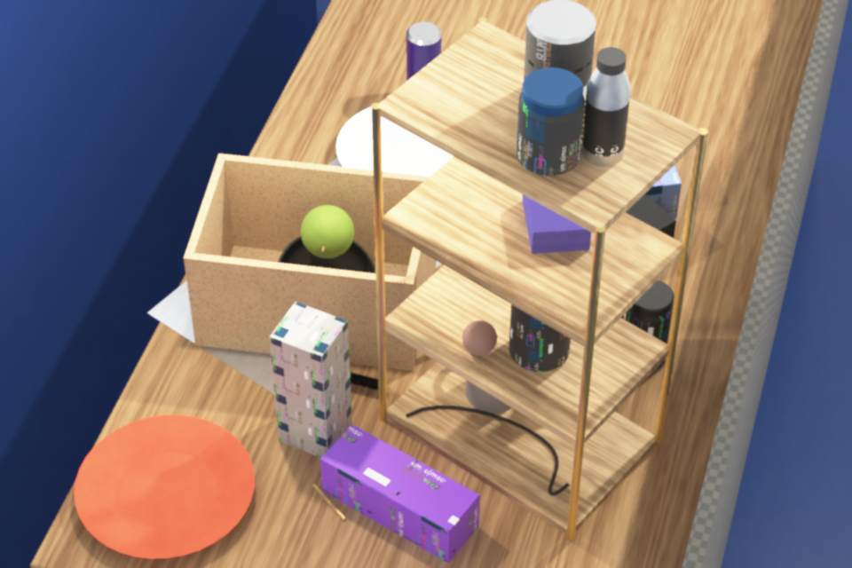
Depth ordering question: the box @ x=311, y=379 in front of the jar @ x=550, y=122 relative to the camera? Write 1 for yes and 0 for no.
0
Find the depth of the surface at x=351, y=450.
2.36 m
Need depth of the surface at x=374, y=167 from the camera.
2.15 m
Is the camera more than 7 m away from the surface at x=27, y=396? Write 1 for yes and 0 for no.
0
